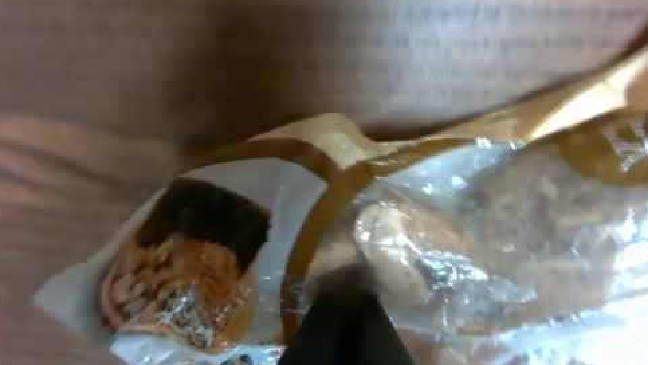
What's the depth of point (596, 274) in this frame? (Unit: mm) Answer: ~95 mm.
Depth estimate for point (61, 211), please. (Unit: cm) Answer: ~11.1 cm.
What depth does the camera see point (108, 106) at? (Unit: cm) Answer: ~10.3 cm.
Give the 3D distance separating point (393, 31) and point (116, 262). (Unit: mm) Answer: ~78 mm.
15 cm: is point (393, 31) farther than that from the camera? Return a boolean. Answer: False
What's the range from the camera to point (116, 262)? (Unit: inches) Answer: ~3.6 in.
